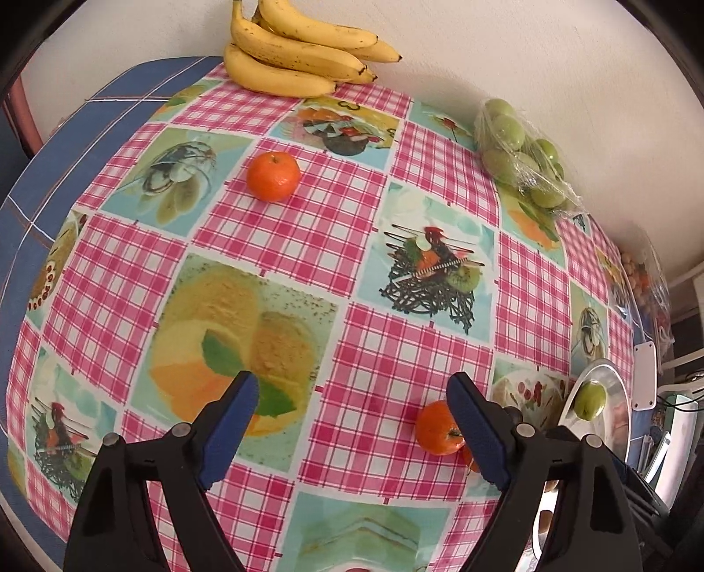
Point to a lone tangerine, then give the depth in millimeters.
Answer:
(273, 176), 165 millimeters

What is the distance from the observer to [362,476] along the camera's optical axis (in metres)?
0.145

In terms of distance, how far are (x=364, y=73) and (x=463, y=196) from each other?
21.3cm

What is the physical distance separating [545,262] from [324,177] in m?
0.250

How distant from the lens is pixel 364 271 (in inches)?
7.49

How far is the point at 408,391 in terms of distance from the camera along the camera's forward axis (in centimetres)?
17.0

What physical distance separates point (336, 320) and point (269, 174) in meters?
0.110

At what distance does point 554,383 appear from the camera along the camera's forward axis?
0.201 m

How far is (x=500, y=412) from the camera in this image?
79 millimetres

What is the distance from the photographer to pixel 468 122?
30.9 centimetres

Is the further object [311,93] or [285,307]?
[311,93]

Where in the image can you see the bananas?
[299, 57]

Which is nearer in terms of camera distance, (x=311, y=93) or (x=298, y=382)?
(x=298, y=382)

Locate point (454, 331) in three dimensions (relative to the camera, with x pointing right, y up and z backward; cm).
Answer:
(7.7, -2.2, -19.1)

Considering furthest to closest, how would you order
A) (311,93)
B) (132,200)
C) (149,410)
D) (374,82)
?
(374,82) > (311,93) > (132,200) > (149,410)

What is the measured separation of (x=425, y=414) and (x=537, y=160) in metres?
0.329

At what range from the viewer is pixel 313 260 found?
0.184 m

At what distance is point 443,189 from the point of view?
234mm

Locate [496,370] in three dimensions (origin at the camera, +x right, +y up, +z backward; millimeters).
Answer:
(116, -54, -189)
